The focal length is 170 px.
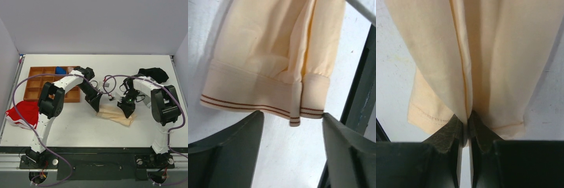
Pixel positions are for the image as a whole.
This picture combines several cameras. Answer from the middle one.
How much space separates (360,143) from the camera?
76mm

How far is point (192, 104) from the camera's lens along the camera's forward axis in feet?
0.465

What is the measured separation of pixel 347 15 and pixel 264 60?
162 mm

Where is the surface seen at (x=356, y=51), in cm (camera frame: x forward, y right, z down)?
(28.9, 13.2, -7.5)

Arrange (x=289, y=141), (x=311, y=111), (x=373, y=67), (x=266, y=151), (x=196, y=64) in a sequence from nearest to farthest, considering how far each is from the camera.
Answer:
(x=196, y=64) → (x=311, y=111) → (x=266, y=151) → (x=289, y=141) → (x=373, y=67)

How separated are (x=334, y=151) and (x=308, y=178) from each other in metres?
0.255

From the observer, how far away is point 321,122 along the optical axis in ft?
0.924

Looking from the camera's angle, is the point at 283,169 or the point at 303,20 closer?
the point at 303,20

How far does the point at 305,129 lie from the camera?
257 millimetres

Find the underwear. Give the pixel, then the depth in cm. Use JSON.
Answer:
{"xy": [269, 51], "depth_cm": 15.9}

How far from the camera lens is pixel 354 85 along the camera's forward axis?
0.342m

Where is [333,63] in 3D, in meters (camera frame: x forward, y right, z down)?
(0.150, 0.046, -0.028)

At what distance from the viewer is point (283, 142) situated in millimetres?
232

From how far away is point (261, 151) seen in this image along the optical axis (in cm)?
20.9

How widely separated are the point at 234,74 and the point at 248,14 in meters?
0.051

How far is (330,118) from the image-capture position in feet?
0.386

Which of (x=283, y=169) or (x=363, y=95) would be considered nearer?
(x=283, y=169)
